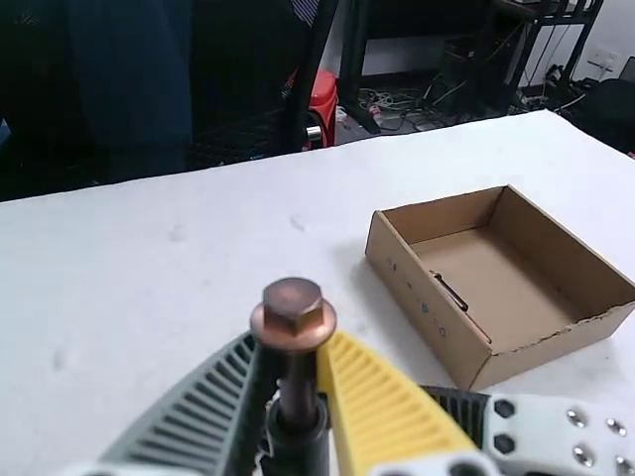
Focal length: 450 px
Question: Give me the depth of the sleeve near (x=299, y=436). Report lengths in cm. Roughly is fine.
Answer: The camera is separated from the sleeve near (x=299, y=436) by 13 cm.

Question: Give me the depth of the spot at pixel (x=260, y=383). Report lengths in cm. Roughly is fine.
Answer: The camera is separated from the spot at pixel (x=260, y=383) by 10 cm.

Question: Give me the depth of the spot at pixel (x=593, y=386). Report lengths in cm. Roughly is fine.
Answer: The camera is separated from the spot at pixel (x=593, y=386) by 34 cm.

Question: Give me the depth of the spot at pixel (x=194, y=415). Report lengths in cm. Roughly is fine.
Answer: The camera is separated from the spot at pixel (x=194, y=415) by 9 cm.

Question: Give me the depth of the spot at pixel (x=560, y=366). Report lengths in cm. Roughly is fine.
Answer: The camera is separated from the spot at pixel (x=560, y=366) by 35 cm.

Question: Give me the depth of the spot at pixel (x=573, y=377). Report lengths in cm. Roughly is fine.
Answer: The camera is separated from the spot at pixel (x=573, y=377) by 34 cm.

